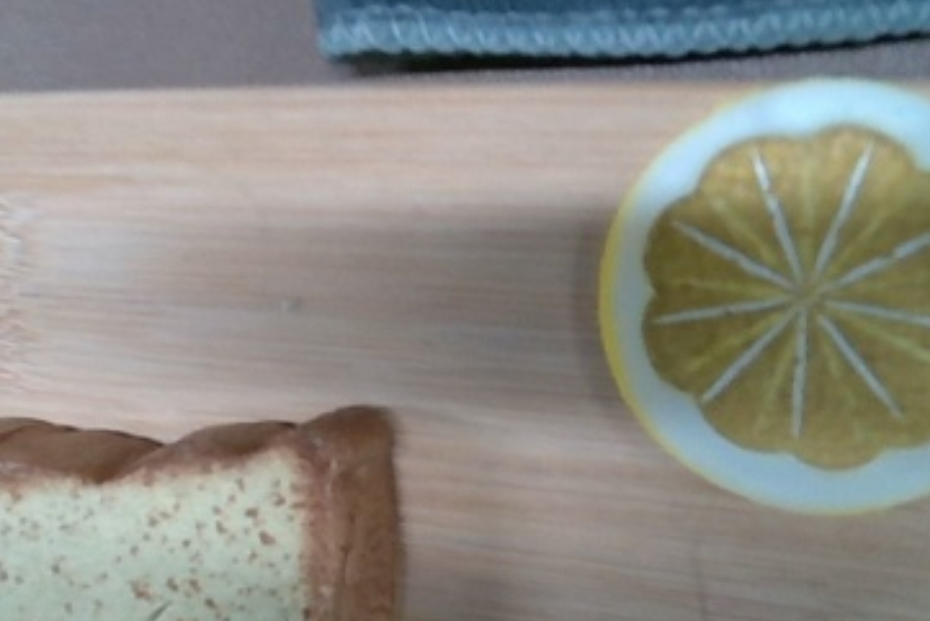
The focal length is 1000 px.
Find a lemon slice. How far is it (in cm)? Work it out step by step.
Location: (838, 287)
Edge pixels: (835, 81), (835, 511)
Apparent size = 511 - 81 = 430 px
Physical size ≈ 5.9 cm
Distance from the camera = focal length · physical size / apparent size = 1000 · 5.9 / 430 = 13.7 cm
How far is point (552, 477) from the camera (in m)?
0.154
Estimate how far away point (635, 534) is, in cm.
15.2
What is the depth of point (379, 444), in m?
0.159
